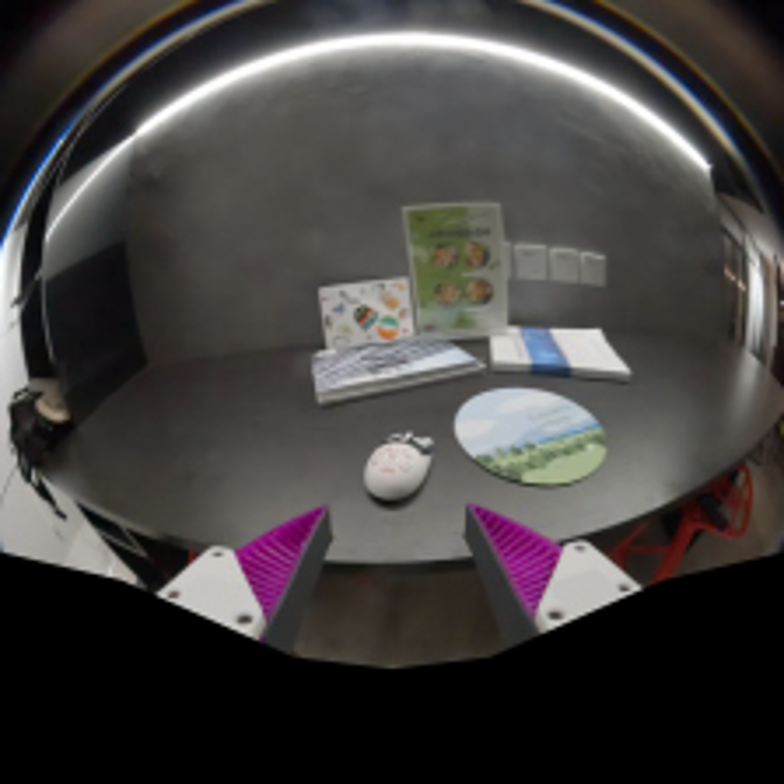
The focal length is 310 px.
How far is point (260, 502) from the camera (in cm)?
30.6
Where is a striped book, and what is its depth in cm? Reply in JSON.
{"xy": [561, 351], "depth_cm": 57.2}
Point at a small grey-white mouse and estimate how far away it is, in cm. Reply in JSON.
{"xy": [397, 467], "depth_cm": 30.2}
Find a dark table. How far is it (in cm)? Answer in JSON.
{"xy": [211, 439], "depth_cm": 42.3}
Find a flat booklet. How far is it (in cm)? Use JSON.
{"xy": [393, 369], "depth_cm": 56.8}
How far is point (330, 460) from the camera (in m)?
0.370
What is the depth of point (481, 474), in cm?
32.6
